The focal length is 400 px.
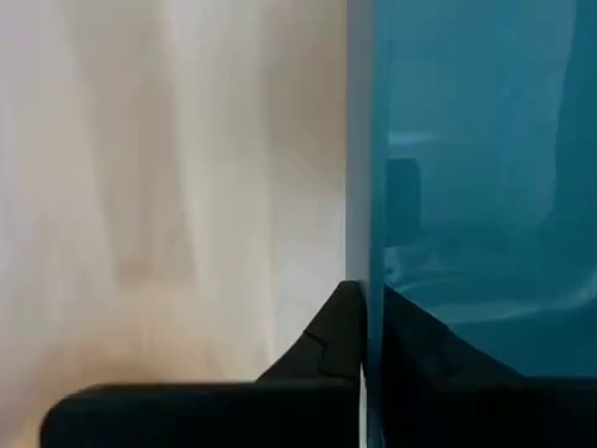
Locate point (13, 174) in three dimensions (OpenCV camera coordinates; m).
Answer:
(-0.156, -0.027, 0.227)

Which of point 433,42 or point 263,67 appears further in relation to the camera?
point 263,67

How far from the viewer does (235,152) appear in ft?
0.75

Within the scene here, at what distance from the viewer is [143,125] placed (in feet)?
0.72

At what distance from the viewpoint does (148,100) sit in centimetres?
21.6

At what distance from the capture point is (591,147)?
0.18m

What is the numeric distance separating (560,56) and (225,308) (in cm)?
22.6

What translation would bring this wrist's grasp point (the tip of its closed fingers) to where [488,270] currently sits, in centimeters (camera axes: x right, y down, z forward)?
(7.6, 0.3, 8.2)

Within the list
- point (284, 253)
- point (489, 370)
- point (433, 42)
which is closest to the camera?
point (489, 370)

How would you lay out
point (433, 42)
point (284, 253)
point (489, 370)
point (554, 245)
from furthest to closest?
point (284, 253) > point (554, 245) > point (433, 42) > point (489, 370)

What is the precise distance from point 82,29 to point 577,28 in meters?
0.23

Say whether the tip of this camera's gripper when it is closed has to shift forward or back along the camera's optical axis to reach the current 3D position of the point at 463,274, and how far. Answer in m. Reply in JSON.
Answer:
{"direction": "forward", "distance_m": 0.081}

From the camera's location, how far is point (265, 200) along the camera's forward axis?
0.781ft

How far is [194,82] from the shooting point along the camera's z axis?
0.21 meters

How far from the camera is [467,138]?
17.4 centimetres

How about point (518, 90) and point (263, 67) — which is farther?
point (263, 67)

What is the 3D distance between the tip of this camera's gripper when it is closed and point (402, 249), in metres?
0.08

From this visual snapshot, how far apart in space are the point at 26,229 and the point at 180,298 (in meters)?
0.10

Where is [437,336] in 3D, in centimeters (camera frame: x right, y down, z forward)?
(2.6, 2.1, 7.3)

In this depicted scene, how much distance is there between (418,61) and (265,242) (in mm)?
133

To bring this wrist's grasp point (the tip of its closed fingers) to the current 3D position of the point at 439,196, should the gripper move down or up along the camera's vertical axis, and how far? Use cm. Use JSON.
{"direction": "up", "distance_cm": 3.2}

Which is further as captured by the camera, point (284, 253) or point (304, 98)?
point (284, 253)

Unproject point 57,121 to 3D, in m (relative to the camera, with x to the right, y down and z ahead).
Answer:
(-0.127, -0.054, 0.218)

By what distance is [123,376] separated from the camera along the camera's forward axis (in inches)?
10.93

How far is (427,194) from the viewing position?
0.587 ft

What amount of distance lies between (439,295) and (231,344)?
14.6 centimetres

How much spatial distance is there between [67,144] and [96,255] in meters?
0.07
